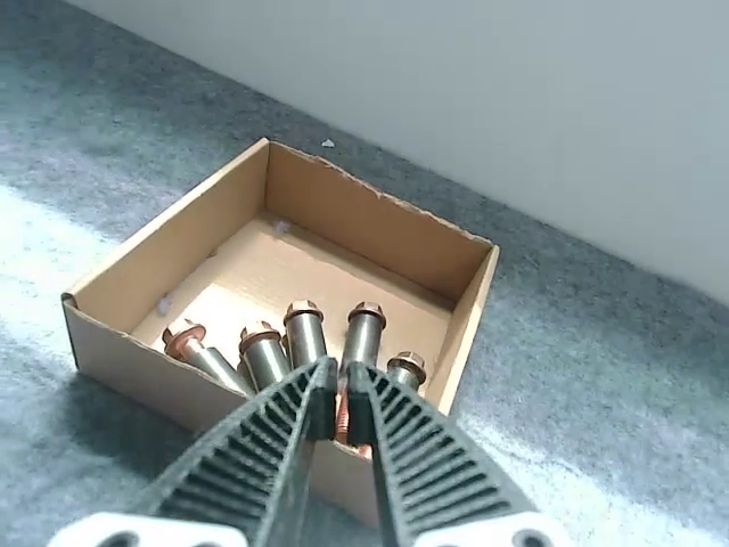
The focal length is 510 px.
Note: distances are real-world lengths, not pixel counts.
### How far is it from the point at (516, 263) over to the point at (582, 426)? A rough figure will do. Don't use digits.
One hundred twenty-nine millimetres.

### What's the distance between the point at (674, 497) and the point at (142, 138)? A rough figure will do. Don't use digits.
Three hundred ninety millimetres.

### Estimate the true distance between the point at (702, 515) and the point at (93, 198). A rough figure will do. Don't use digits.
Three hundred seventy-six millimetres.

